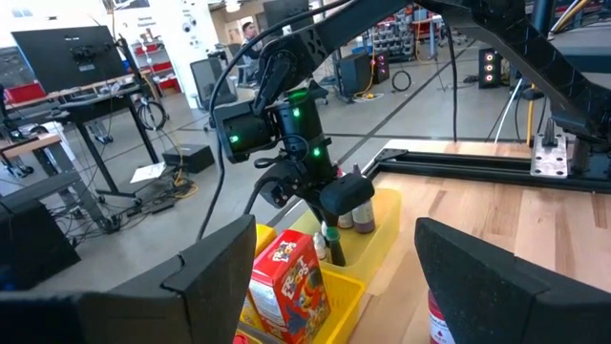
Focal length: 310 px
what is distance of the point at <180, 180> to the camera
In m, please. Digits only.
3.07
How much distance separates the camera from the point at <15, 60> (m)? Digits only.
3.04
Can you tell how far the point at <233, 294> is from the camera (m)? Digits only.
0.08
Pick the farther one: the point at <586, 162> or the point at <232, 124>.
point at <586, 162>
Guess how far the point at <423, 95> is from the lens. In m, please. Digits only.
4.09
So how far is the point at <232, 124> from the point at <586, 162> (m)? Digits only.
0.55
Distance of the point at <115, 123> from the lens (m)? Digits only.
5.52
